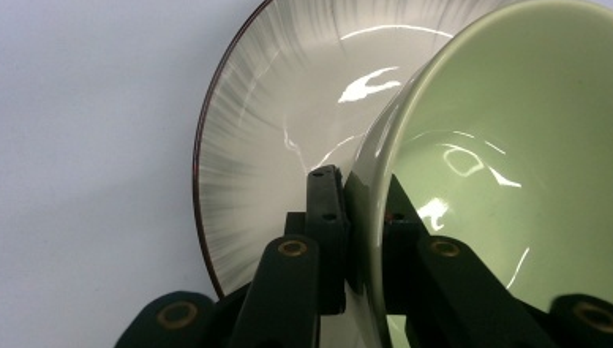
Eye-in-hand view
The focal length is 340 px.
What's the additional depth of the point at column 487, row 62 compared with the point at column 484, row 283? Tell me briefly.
I'd say 7.3 cm.
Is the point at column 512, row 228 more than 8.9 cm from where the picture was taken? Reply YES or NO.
YES
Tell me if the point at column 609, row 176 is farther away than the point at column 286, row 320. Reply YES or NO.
YES
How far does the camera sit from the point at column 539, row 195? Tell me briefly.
It's 18.1 cm away.
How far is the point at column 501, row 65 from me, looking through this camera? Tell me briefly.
Depth: 13.9 cm.
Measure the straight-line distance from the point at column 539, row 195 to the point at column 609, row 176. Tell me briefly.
About 3.0 cm apart.
